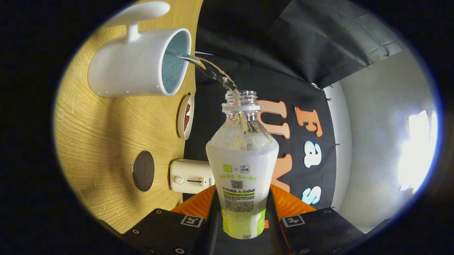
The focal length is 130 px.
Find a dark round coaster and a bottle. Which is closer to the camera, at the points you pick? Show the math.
Dark round coaster: at (143, 170), depth ≈ 14.3 cm
Bottle: at (241, 148), depth ≈ 8.0 cm
Depths: 8.0 < 14.3
Closer: bottle
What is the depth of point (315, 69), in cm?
107.4
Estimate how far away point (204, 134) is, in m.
0.694
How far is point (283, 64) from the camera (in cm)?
104.4
